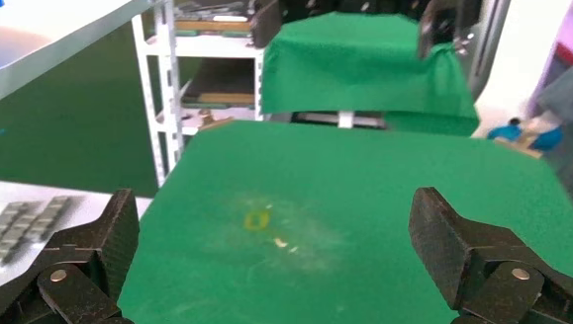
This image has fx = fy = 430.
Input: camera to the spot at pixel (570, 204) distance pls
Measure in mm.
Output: About 771 millimeters from the camera.
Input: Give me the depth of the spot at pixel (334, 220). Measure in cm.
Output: Approximately 69.4 centimeters.
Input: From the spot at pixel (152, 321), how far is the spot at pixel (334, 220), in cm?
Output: I get 32.0 centimeters.
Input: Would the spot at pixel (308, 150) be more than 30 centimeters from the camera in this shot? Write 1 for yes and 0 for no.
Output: 1
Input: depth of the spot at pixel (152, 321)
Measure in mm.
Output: 506 millimeters, roughly.
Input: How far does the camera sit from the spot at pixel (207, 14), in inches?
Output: 70.3 inches.
